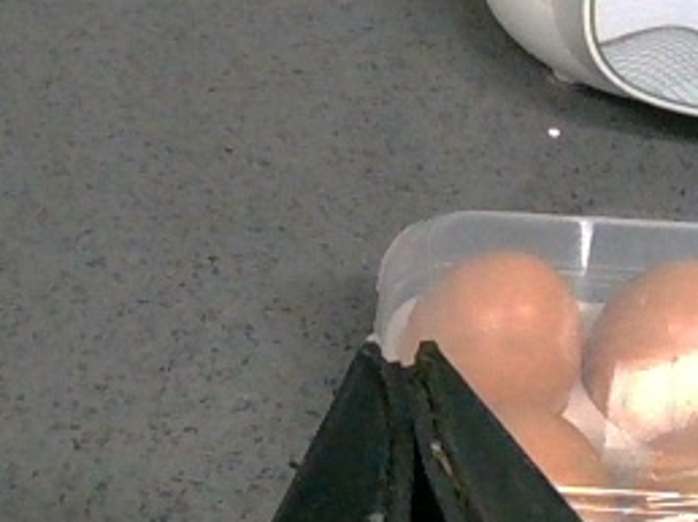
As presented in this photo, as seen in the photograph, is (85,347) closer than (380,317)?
No

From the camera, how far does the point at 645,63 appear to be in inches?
14.90

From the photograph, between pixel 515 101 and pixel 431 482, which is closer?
pixel 431 482

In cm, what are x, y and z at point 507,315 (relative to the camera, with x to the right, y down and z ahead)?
(3.6, 1.2, 25.1)

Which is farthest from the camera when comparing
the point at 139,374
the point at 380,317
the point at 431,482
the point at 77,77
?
the point at 77,77

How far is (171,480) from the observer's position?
274 mm

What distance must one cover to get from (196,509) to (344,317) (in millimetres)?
80

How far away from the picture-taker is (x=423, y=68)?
0.44 m

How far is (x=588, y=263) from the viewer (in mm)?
264

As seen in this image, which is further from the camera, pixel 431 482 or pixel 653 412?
pixel 653 412

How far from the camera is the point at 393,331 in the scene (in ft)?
0.83

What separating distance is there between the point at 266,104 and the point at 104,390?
0.15 m

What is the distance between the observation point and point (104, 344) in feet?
1.00

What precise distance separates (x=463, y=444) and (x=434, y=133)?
0.33 meters

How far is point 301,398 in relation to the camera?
299 mm

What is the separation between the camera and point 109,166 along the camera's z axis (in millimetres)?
370

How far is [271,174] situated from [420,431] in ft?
0.97

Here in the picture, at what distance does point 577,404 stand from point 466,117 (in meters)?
0.18

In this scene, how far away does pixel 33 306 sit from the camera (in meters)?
0.31

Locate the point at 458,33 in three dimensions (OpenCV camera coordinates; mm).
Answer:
(47, -98, 463)

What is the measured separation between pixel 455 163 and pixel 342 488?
1.048ft

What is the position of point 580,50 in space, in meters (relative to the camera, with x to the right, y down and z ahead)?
(0.081, -0.075, 0.382)

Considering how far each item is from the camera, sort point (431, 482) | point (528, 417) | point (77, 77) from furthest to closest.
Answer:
1. point (77, 77)
2. point (528, 417)
3. point (431, 482)
